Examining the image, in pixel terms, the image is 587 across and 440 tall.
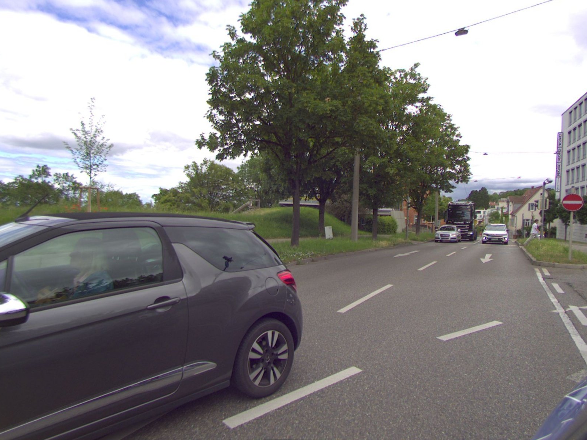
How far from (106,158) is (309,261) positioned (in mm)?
9277

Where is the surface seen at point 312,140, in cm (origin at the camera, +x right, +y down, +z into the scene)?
(77, -314, 1490)

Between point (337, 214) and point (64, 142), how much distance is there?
108ft

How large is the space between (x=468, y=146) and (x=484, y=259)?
833 inches

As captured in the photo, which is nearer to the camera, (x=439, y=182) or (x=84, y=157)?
(x=84, y=157)

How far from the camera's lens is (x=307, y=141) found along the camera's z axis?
1554cm

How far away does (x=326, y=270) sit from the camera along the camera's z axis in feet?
33.7

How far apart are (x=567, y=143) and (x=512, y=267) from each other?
73612mm

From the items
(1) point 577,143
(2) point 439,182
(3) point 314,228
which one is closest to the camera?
(3) point 314,228

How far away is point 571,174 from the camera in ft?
218

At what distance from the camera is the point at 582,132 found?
201 feet

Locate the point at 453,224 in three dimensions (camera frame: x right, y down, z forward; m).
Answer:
(13.44, 0.39, 30.97)

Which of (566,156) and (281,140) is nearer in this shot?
(281,140)

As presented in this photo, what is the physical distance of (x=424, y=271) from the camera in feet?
34.1

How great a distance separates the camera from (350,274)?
9.44m

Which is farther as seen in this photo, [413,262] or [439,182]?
[439,182]

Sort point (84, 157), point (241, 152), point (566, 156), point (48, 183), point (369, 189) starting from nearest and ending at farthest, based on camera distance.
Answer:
point (241, 152) < point (84, 157) < point (369, 189) < point (566, 156) < point (48, 183)

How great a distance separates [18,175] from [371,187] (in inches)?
3262

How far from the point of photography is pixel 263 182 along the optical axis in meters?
26.2

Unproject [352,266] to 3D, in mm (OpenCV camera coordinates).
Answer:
(1779, 1357, 11148)

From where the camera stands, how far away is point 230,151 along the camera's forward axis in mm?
12126

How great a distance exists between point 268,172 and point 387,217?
68.9 ft

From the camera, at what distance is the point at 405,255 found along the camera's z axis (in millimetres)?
15548
